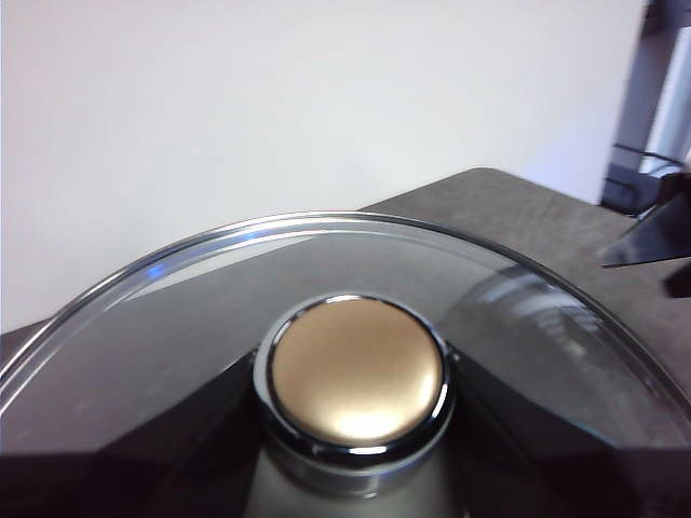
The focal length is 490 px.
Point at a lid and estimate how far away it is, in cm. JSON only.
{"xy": [154, 331], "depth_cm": 19.0}
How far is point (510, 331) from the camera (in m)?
0.195
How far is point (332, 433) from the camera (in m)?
0.088
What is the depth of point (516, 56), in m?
1.073
